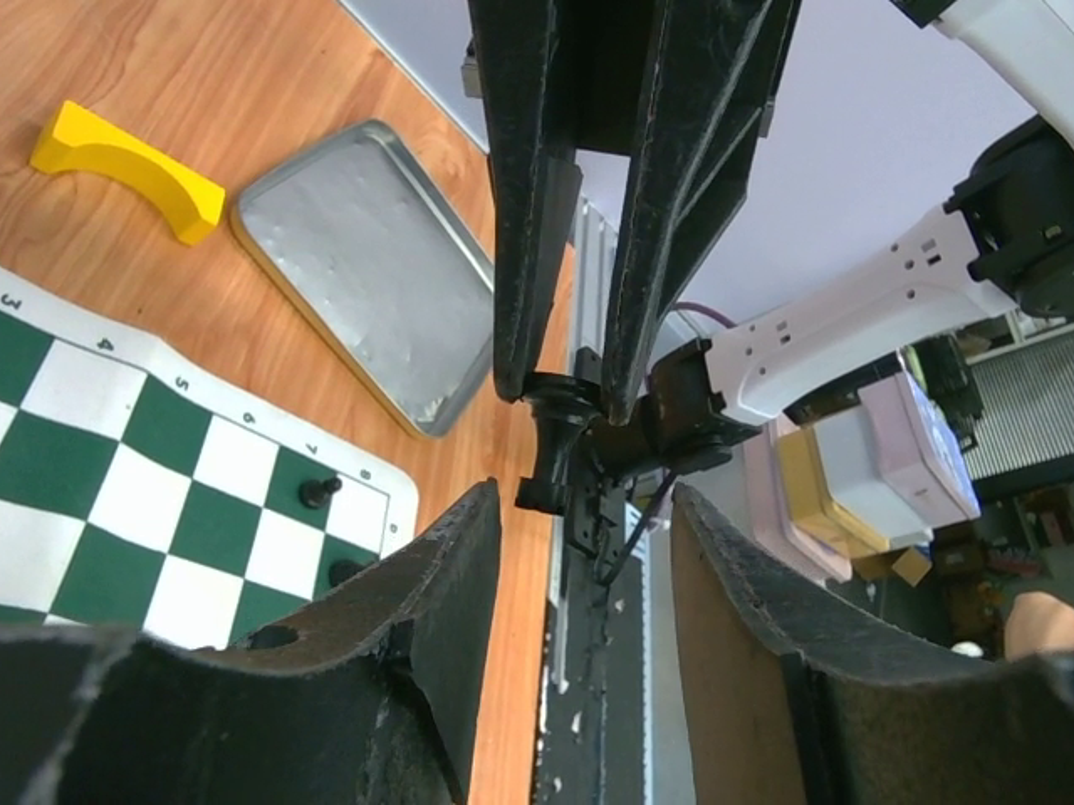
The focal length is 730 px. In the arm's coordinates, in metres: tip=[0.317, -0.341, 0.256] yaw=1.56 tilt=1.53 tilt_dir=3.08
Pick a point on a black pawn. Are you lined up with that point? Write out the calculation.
Black pawn: at (314, 493)
Going straight down, the gripper lands at: (99, 686)
Gap right in the picture ≈ 0.065 m
Gap up in the picture ≈ 0.112 m
Picture right, in the arm's axes = (cos(yaw), sin(yaw)) = (cos(1.56), sin(1.56)) = (0.011, 1.000)
Picture up, in the arm's axes = (-sin(yaw), cos(yaw)) = (-1.000, 0.011)
Move = gap right × picture right + gap up × picture up = 0.065 × (0.011, 1.000) + 0.112 × (-1.000, 0.011) = (-0.111, 0.066) m
Goal = tip + move = (0.317, -0.341) + (-0.111, 0.066) = (0.206, -0.275) m
Distance to move = √((-0.111)² + 0.066²) = 0.129 m
Lined up (within 0.02 m)? 0.129 ≥ 0.02, so no
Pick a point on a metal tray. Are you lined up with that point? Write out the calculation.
Metal tray: at (358, 238)
Going straight down, the gripper lands at: (99, 686)
Gap right in the picture ≈ 0.050 m
Gap up in the picture ≈ 0.297 m
Picture right, in the arm's axes = (cos(yaw), sin(yaw)) = (cos(1.56), sin(1.56)) = (0.011, 1.000)
Picture up, in the arm's axes = (-sin(yaw), cos(yaw)) = (-1.000, 0.011)
Move = gap right × picture right + gap up × picture up = 0.050 × (0.011, 1.000) + 0.297 × (-1.000, 0.011) = (-0.296, 0.053) m
Goal = tip + move = (0.317, -0.341) + (-0.296, 0.053) = (0.021, -0.288) m
Distance to move = √((-0.296)² + 0.053²) = 0.301 m
Lined up (within 0.02 m)? 0.301 ≥ 0.02, so no
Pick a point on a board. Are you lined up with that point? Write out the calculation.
Board: at (88, 477)
Going straight down, the gripper lands at: (99, 686)
Gap right in the picture ≈ -0.035 m
Gap up in the picture ≈ 0.076 m
Picture right, in the arm's axes = (cos(yaw), sin(yaw)) = (cos(1.56), sin(1.56)) = (0.011, 1.000)
Picture up, in the arm's axes = (-sin(yaw), cos(yaw)) = (-1.000, 0.011)
Move = gap right × picture right + gap up × picture up = -0.035 × (0.011, 1.000) + 0.076 × (-1.000, 0.011) = (-0.076, -0.034) m
Goal = tip + move = (0.317, -0.341) + (-0.076, -0.034) = (0.241, -0.375) m
Distance to move = √((-0.076)² + (-0.034)²) = 0.083 m
Lined up (within 0.02 m)? 0.083 ≥ 0.02, so no
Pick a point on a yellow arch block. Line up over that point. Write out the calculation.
Yellow arch block: at (88, 143)
Going straight down, the gripper lands at: (99, 686)
Gap right in the picture ≈ -0.097 m
Gap up in the picture ≈ 0.212 m
Picture right, in the arm's axes = (cos(yaw), sin(yaw)) = (cos(1.56), sin(1.56)) = (0.011, 1.000)
Picture up, in the arm's axes = (-sin(yaw), cos(yaw)) = (-1.000, 0.011)
Move = gap right × picture right + gap up × picture up = -0.097 × (0.011, 1.000) + 0.212 × (-1.000, 0.011) = (-0.213, -0.095) m
Goal = tip + move = (0.317, -0.341) + (-0.213, -0.095) = (0.104, -0.436) m
Distance to move = √((-0.213)² + (-0.095)²) = 0.233 m
Lined up before the move (within 0.02 m)? 0.233 ≥ 0.02, so no
